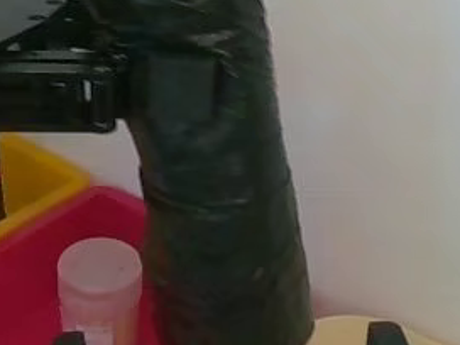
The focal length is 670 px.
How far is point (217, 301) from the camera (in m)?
0.210
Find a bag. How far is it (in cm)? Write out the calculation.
Pixel: (207, 183)
Endpoints: (137, 151), (277, 118)
Apparent span = sqrt((277 - 137)^2 + (151 - 118)^2) = 144 px
True span ≈ 4.2 cm
Distance from the camera = focal length * true span / apparent span = 670 * 4.2 / 144 = 19.5 cm
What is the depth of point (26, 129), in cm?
18.0
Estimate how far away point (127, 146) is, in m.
0.460
